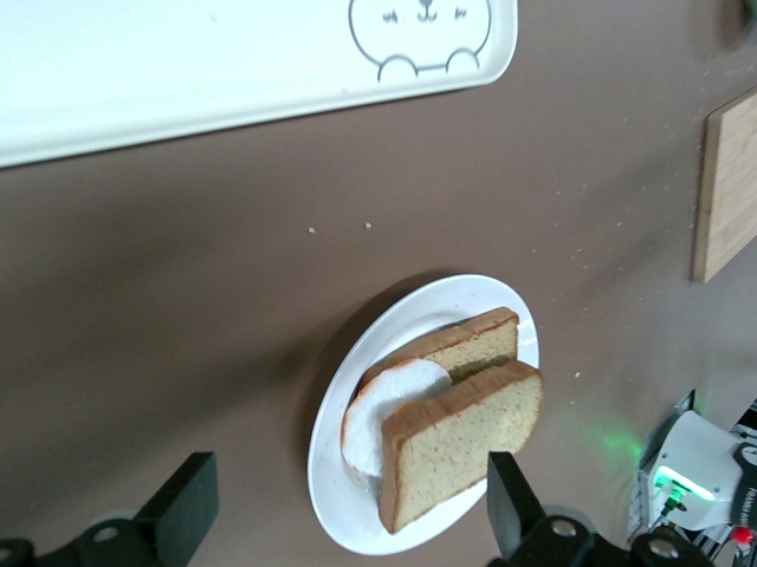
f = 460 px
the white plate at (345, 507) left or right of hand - left
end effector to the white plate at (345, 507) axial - 14.6 cm
